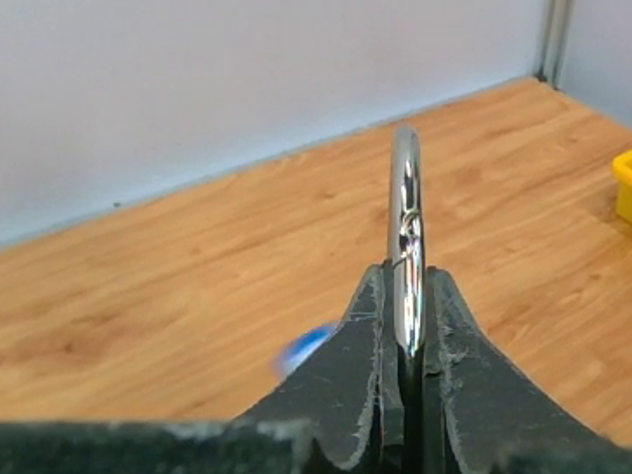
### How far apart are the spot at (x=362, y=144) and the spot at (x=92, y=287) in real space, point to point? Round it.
13 in

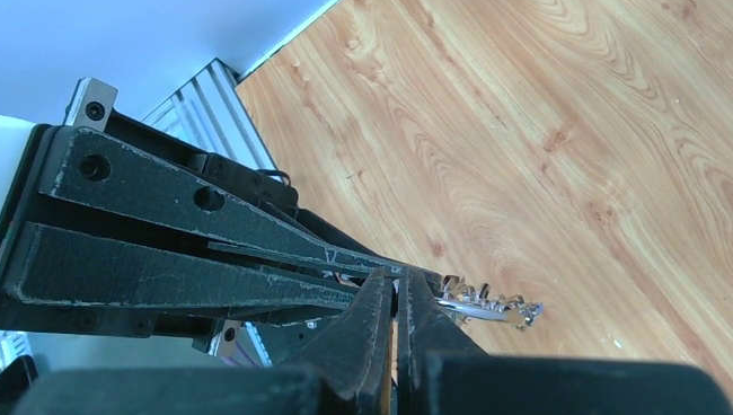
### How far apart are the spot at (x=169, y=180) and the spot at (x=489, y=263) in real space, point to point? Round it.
16 in

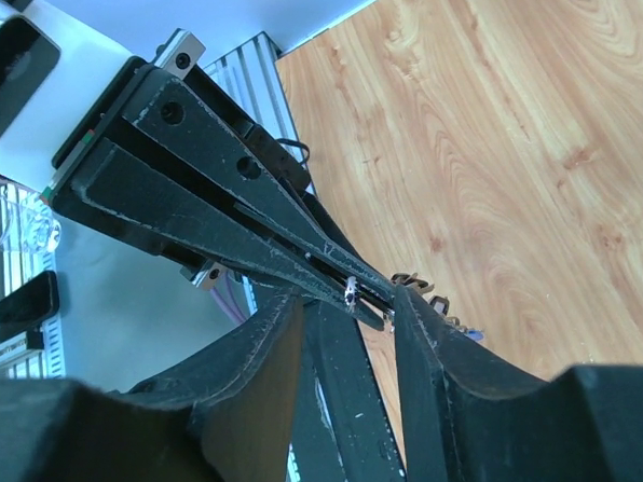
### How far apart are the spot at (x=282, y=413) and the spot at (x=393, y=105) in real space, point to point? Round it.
20 in

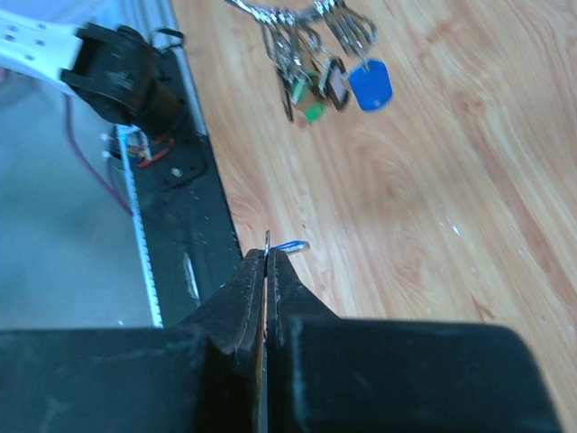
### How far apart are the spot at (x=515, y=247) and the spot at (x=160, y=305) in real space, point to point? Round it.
15 in

